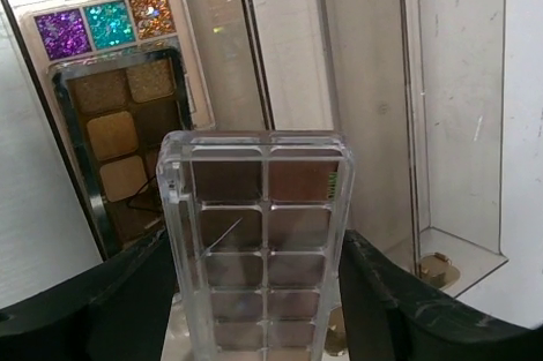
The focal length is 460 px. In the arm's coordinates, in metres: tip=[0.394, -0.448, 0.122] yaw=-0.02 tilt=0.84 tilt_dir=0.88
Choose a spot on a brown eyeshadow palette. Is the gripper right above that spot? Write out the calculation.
Brown eyeshadow palette: at (254, 200)
Where the gripper would land: (256, 237)
Error right in the picture ~ -0.009 m
Error up in the picture ~ 0.019 m
Picture right, in the arm's axes = (cos(yaw), sin(yaw)) = (cos(-0.02), sin(-0.02)) = (1.000, -0.020)
Picture up, in the arm's axes = (-sin(yaw), cos(yaw)) = (0.020, 1.000)
Move = error right * picture right + error up * picture up = -0.009 * (1.000, -0.020) + 0.019 * (0.020, 1.000) = (-0.009, 0.019) m
Target = tip + move = (0.394, -0.448) + (-0.009, 0.019) = (0.385, -0.429) m
Length of the move = sqrt((-0.009)**2 + 0.019**2) = 0.021 m
Lined up (within 0.02 m)? 0.021 >= 0.02, so no
